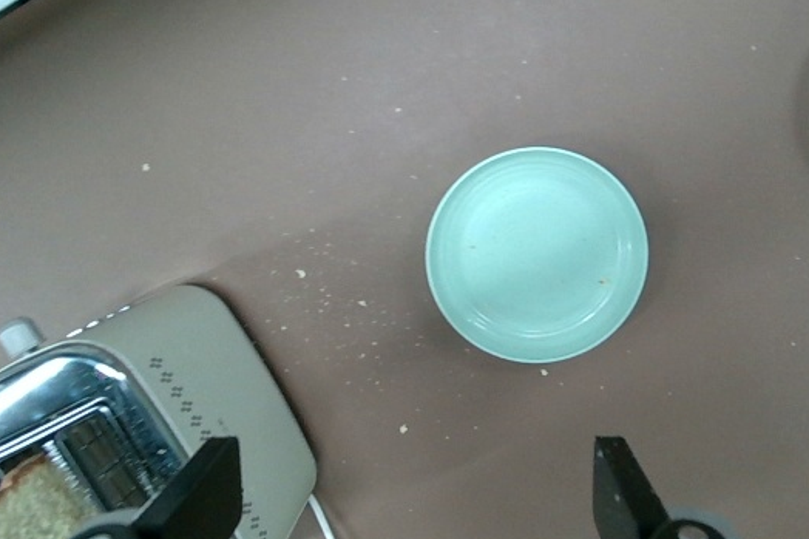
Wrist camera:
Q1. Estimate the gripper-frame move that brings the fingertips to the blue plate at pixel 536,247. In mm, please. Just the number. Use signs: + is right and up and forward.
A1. [+83, +5, +392]

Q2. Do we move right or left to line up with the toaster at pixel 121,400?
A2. left

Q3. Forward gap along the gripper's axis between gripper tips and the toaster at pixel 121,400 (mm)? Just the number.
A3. 236

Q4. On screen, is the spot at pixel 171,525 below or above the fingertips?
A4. below

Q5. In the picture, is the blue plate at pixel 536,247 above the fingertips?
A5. yes

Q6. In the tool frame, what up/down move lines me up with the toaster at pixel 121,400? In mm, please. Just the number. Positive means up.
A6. -81

